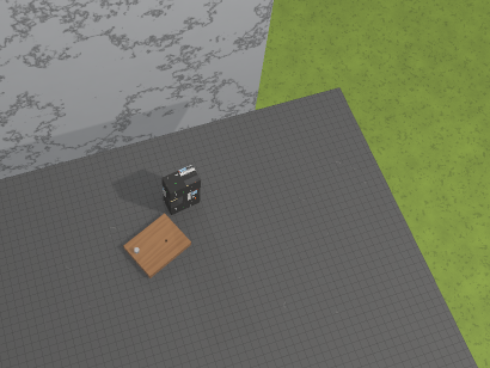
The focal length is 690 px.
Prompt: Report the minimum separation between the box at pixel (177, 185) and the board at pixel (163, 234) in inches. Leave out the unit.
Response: 0.3

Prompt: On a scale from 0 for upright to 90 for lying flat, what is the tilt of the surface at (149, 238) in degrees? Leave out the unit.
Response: 90

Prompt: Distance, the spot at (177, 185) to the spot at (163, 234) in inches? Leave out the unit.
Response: 3.7

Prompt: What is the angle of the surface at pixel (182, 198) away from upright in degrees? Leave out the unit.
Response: 0

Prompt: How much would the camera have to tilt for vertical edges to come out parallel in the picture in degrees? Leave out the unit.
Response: 64

